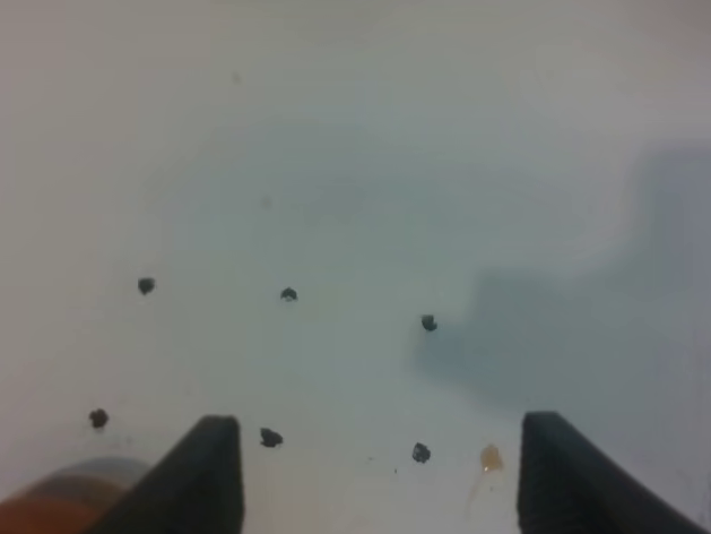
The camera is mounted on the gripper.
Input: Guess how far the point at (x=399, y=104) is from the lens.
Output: 15 in.
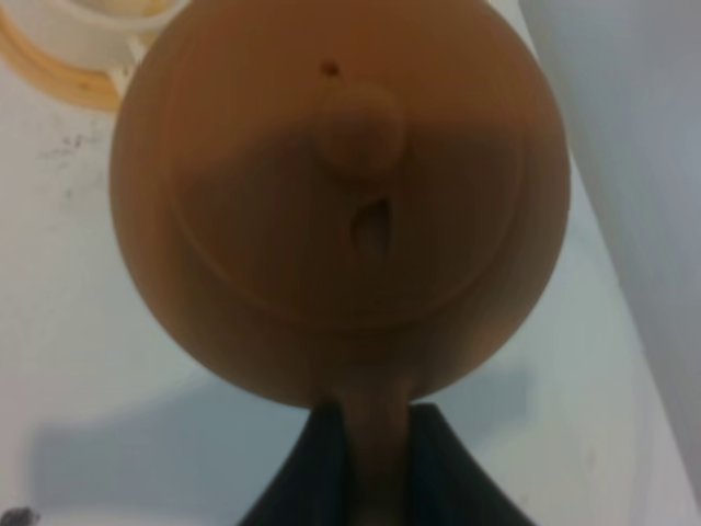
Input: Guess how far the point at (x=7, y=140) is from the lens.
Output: 8 in.
